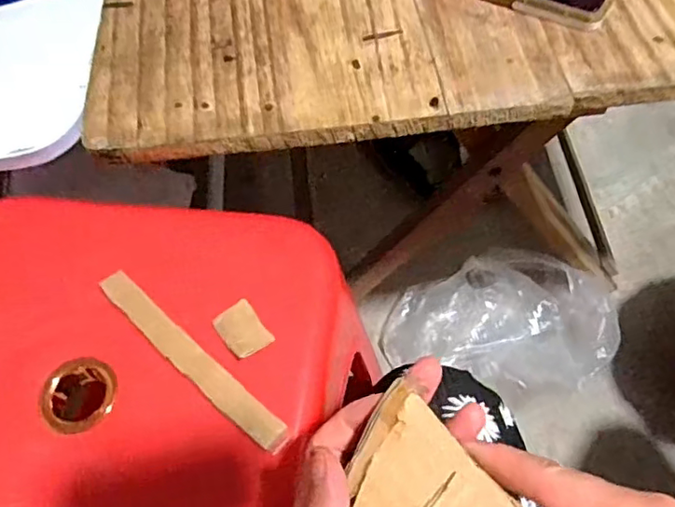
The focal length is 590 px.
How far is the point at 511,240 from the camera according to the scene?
34.32 inches

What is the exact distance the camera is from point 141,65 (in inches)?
16.96

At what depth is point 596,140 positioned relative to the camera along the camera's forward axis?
108.5 centimetres

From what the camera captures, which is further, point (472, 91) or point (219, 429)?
point (472, 91)

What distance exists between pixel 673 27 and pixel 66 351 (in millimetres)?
469

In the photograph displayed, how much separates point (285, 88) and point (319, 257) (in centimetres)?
12.0

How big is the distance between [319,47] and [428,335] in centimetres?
48.3

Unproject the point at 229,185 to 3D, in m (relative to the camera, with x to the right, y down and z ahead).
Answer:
(-0.175, -0.110, 0.960)

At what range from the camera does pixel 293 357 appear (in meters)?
0.369

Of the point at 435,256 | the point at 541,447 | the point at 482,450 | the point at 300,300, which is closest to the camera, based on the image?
the point at 482,450

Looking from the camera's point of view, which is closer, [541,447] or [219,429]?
[219,429]

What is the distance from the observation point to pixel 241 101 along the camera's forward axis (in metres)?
0.405

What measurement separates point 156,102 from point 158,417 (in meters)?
0.211

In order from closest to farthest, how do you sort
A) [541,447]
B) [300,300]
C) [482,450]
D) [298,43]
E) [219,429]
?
1. [482,450]
2. [219,429]
3. [300,300]
4. [298,43]
5. [541,447]

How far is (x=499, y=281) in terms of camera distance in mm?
837

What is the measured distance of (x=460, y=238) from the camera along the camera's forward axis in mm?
904

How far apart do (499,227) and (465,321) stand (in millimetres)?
157

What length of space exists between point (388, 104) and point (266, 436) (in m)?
0.224

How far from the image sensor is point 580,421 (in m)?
0.795

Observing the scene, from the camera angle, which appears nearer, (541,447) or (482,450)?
(482,450)

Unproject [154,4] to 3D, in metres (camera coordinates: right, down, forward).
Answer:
(-0.146, -0.199, 0.471)

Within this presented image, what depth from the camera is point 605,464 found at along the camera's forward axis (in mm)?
779

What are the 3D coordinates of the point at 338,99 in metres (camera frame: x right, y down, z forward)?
(0.001, -0.105, 0.401)
